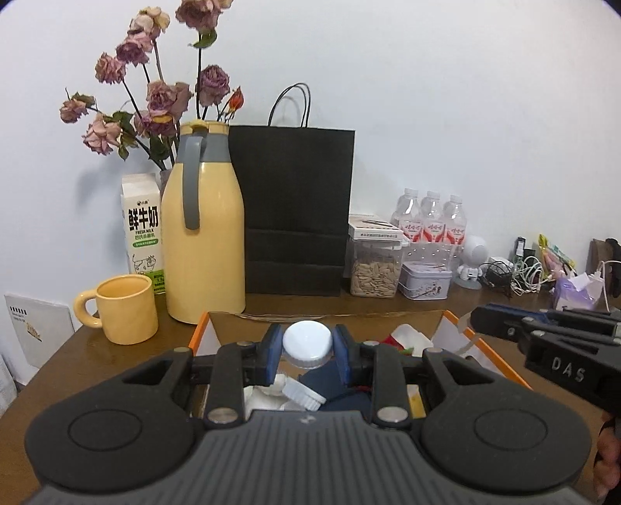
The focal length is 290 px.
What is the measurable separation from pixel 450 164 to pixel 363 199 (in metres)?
0.255

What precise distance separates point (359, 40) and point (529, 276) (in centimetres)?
77.2

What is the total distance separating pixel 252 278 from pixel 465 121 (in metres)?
0.658

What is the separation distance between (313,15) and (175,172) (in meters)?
0.515

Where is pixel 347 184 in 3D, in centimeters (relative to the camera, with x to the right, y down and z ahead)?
(7.4, -14.2, 53.1)

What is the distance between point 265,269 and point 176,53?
0.570 metres

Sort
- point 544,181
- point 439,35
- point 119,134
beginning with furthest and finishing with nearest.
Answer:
point 544,181 → point 439,35 → point 119,134

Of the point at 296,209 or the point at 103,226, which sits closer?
the point at 296,209

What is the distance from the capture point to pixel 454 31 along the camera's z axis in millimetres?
528

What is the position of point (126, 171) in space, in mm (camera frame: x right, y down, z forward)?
(-453, -218, 595)

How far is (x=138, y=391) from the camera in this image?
0.201 ft

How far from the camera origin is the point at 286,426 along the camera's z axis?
56 millimetres

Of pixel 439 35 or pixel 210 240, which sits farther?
pixel 439 35

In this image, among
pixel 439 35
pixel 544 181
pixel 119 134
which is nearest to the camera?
pixel 119 134

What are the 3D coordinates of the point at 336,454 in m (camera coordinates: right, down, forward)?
(0.005, 0.038, 0.047)

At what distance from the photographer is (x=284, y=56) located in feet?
1.793

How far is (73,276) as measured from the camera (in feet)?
2.164

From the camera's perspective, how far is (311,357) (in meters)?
0.130

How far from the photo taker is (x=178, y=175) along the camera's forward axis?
38.7cm

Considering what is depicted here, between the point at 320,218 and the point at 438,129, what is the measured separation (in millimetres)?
397

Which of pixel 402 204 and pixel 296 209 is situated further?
pixel 402 204

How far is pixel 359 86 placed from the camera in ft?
1.905

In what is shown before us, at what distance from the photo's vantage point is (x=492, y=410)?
5.3cm
